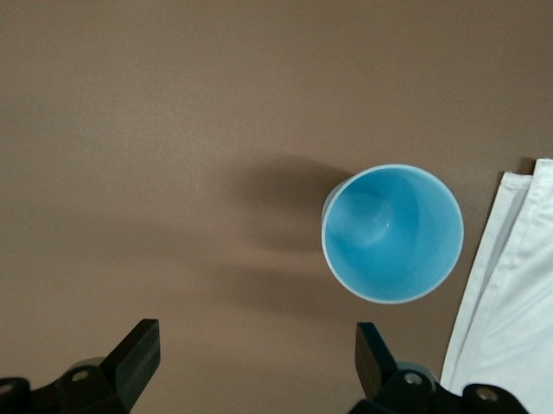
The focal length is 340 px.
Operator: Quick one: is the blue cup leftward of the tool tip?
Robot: Nope
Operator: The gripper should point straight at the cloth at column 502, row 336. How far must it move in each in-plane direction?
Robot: 19.3 centimetres to the right; 5.1 centimetres down
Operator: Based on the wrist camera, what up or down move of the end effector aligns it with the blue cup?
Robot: 4.7 centimetres up
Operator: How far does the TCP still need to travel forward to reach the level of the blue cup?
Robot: 10.0 centimetres
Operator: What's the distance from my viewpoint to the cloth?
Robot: 27.2 centimetres
